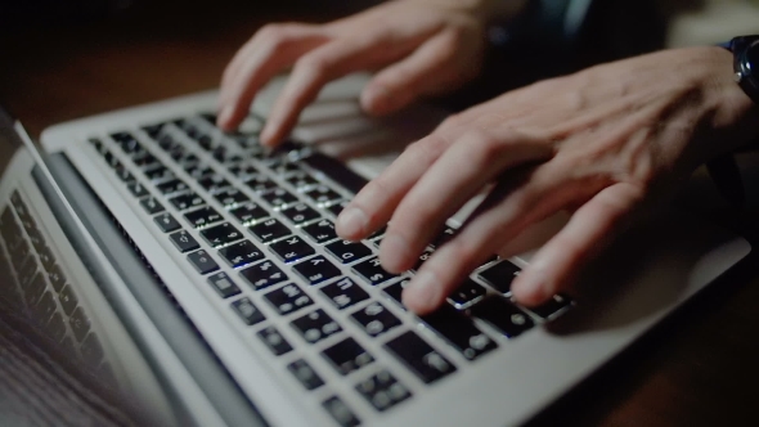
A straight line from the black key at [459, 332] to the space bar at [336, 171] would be 0.15m long.
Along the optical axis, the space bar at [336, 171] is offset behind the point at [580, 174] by 0.06m.
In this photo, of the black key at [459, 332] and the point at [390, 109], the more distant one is the point at [390, 109].
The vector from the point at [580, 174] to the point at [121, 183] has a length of 0.21m.
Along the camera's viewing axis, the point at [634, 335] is 0.31m out.
